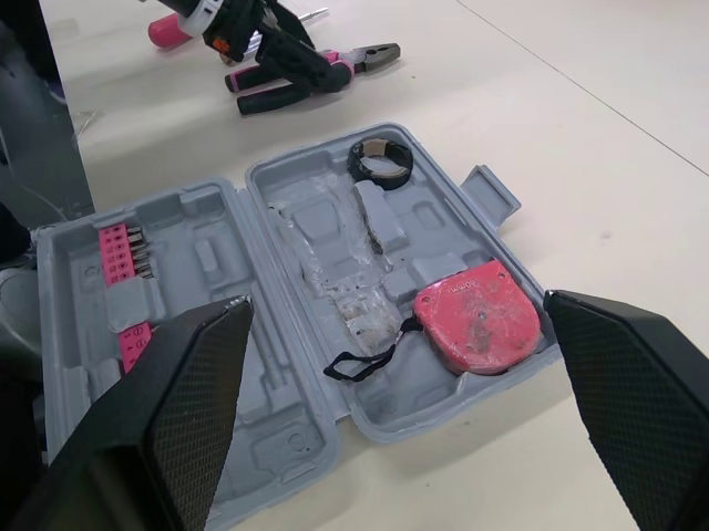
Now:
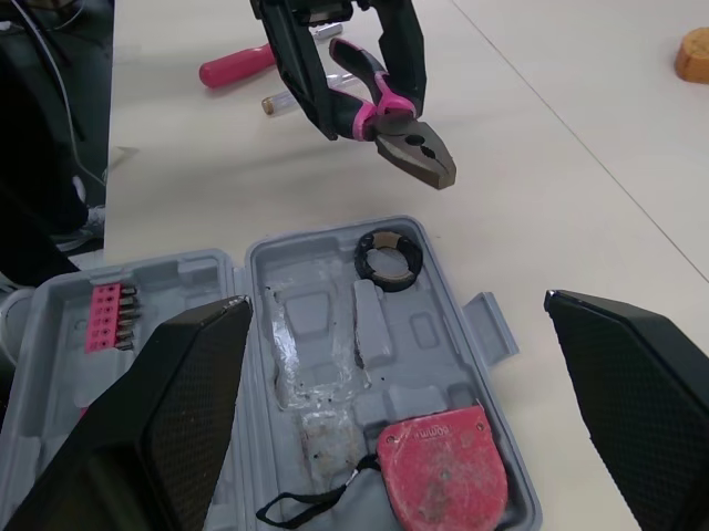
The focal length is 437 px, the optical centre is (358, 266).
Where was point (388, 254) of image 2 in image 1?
[379, 160]
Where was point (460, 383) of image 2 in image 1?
[472, 251]
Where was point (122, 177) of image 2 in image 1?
[93, 139]
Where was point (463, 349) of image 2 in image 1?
[469, 219]
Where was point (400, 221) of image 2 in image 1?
[384, 129]
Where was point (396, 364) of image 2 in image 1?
[410, 246]
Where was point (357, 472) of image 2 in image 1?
[402, 333]
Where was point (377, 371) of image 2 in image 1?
[395, 254]
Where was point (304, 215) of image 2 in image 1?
[287, 144]
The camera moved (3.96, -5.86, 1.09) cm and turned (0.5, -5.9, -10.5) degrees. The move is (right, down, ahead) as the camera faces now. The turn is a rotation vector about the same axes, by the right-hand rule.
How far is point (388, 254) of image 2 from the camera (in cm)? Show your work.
Same point in image 1: (379, 160)
Lens distortion: small
With the camera's turn undone = (379, 160) rotated by (-0.5, 5.9, 10.5) degrees = (443, 173)
Disparity in y = 173 - 254 = -81 px
Pixels from centre = 173 - 266 = -93 px
Depth = (focal length * move down - pixels from centre * move ahead) / disparity = (437 * (-5.86) - (-93) * 1.09) / (-81) = (-2560.82 - (-101.37)) / (-81) = -2459.45 / (-81) = 30.4 cm
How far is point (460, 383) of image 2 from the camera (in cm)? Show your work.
Same point in image 1: (472, 251)
Lens distortion: small
With the camera's turn undone = (472, 251) rotated by (-0.5, 5.9, 10.5) degrees = (522, 280)
Disparity in y = 280 - 383 = -103 px
Pixels from centre = 280 - 266 = 14 px
Depth = (focal length * move down - pixels from centre * move ahead) / disparity = (437 * (-5.86) - 14 * 1.09) / (-103) = (-2560.82 - 15.26) / (-103) = -2576.08 / (-103) = 25.0 cm
